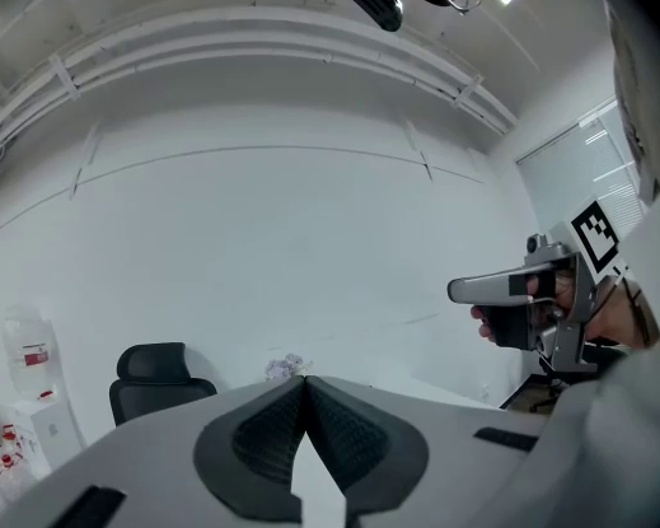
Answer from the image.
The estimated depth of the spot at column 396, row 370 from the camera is 0.923m.
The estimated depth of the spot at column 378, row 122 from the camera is 1.366m.
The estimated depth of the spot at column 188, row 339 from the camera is 0.661m.
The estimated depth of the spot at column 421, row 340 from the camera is 1.016m.
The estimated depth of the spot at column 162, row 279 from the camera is 0.677m.
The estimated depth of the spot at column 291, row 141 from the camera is 1.053m.
